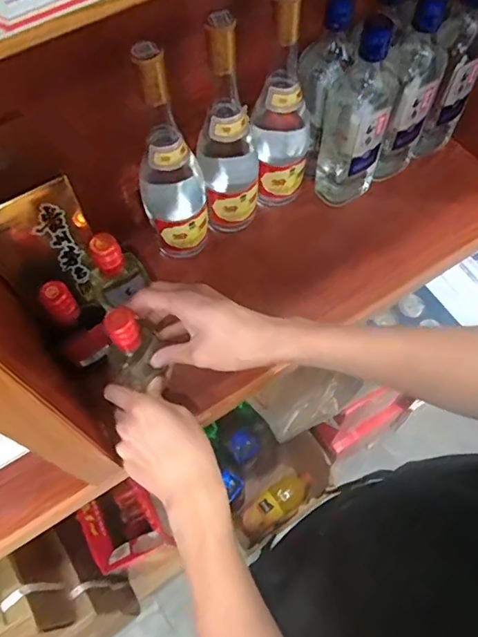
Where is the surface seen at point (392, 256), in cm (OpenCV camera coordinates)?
(21.3, -8.6, 70.3)

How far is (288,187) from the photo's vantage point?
65.8 centimetres

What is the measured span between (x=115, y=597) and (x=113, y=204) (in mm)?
981

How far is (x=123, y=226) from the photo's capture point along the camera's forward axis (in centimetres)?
63.9

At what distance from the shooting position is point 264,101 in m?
0.562

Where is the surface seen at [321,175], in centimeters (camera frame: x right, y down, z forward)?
(11.1, -19.1, 68.1)

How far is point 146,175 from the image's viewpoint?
565 mm

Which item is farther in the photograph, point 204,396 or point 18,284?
point 204,396

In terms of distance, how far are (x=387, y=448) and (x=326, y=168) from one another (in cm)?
116.0

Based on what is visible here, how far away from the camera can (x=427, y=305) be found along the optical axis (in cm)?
102.9

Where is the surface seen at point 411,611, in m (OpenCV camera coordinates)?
(0.100, 0.170, 0.295)

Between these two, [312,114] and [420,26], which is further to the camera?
[312,114]

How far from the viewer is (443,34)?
23.40 inches

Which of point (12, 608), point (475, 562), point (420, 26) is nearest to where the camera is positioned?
point (475, 562)

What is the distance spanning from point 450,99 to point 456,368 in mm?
405

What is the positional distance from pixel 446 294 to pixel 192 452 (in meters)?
0.747

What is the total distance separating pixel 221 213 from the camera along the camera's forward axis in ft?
2.073

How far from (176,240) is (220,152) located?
11.7cm

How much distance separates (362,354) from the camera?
434mm

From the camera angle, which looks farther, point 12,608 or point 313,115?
point 12,608

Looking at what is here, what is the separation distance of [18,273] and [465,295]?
2.837 feet

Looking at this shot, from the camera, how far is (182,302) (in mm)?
460

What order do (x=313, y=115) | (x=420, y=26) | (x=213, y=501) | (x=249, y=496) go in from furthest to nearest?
(x=249, y=496) → (x=313, y=115) → (x=420, y=26) → (x=213, y=501)
